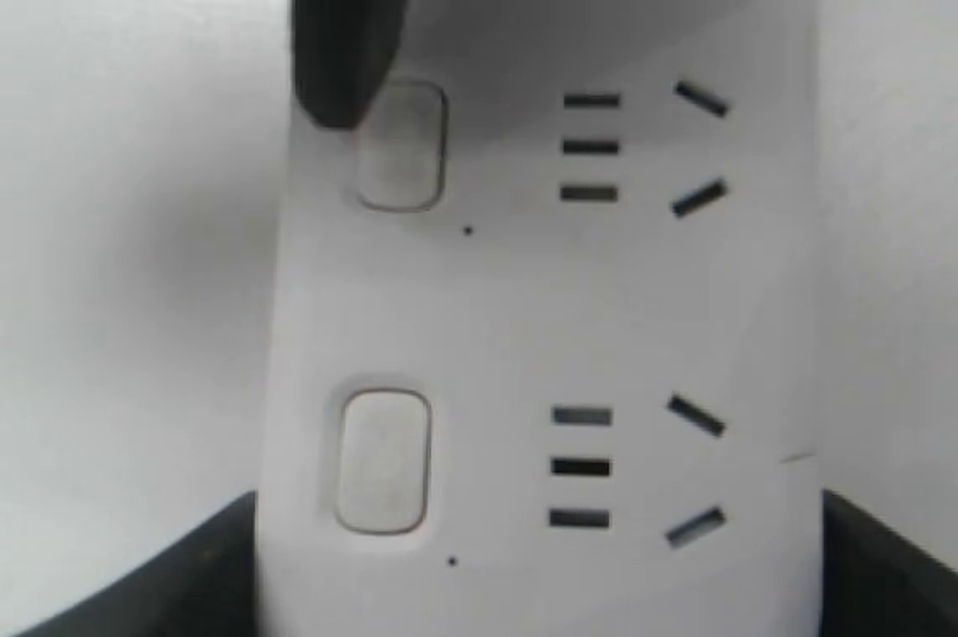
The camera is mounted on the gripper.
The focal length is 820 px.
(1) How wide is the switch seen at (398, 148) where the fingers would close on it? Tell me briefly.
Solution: 0.012 metres wide.
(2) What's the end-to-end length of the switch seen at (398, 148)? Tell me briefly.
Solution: 0.017 metres end to end.
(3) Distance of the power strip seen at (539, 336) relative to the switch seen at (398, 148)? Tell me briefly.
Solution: Roughly 0.030 metres in a straight line.
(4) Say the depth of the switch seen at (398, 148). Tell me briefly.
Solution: Looks like 0.106 metres.
